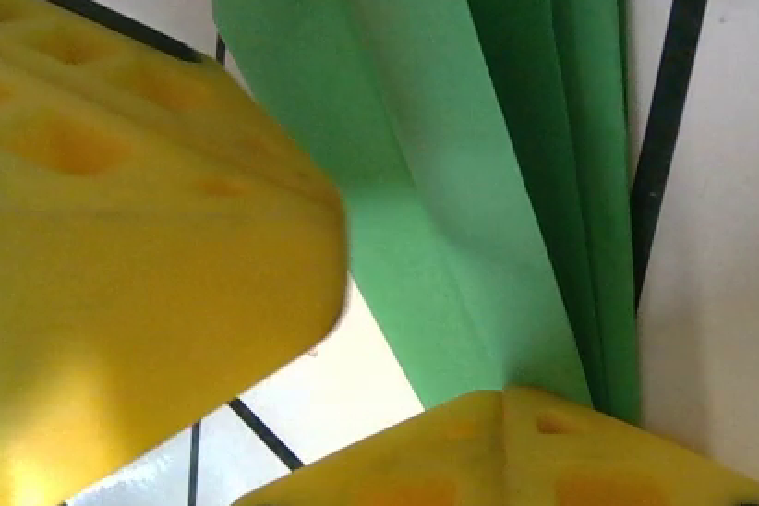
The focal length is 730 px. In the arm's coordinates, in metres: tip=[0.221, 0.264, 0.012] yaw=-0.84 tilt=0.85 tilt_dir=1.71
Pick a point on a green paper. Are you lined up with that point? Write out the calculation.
Green paper: at (346, 24)
Going straight down, the gripper lands at: (525, 420)
Gap right in the image ≈ -0.031 m
Gap up in the image ≈ 0.056 m
Image right, in the arm's axes = (cos(yaw), sin(yaw)) = (cos(-0.84), sin(-0.84)) = (0.667, -0.745)
Image up, in the arm's axes = (-sin(yaw), cos(yaw)) = (0.745, 0.667)
Move = gap right × image right + gap up × image up = -0.031 × (0.667, -0.745) + 0.056 × (0.745, 0.667) = (0.021, 0.060) m
Goal = tip + move = (0.221, 0.264) + (0.021, 0.060) = (0.242, 0.324) m
Distance to move = √(0.021² + 0.060²) = 0.064 m
Lined up (within 0.02 m)? 0.064 ≥ 0.02, so no
